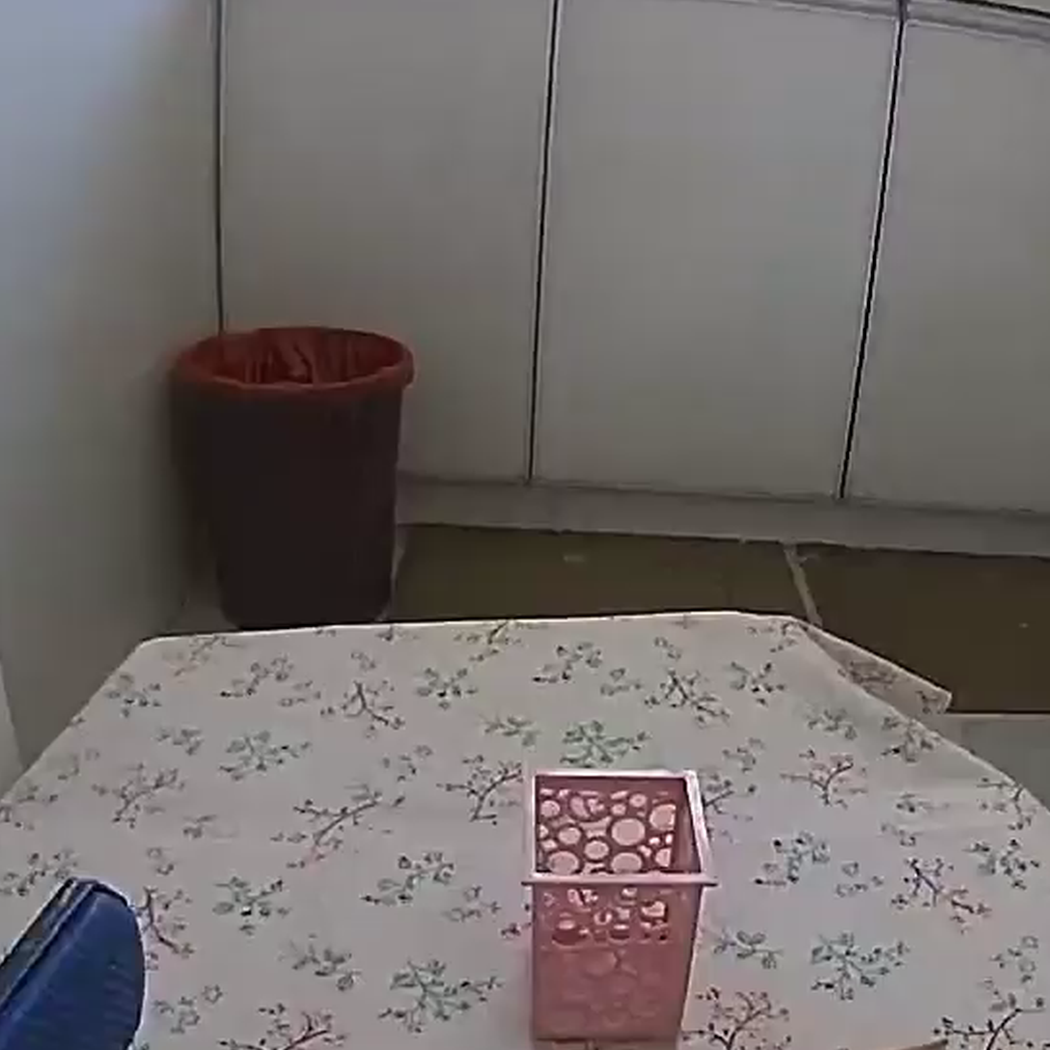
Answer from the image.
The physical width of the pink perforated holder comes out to 6.8 cm.
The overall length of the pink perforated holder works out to 12.0 cm.
